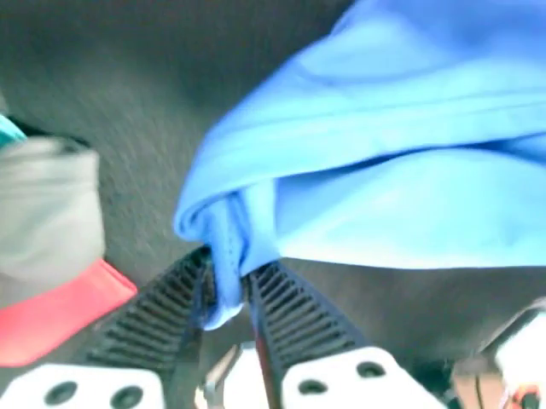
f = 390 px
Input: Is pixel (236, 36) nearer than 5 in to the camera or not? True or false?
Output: False.
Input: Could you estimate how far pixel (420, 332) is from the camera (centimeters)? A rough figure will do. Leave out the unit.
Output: 25
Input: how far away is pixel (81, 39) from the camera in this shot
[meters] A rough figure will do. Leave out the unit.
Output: 0.20
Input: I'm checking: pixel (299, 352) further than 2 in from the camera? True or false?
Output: True.
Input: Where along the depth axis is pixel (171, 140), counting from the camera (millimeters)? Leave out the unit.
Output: 215
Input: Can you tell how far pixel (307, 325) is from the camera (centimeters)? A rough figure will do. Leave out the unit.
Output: 9
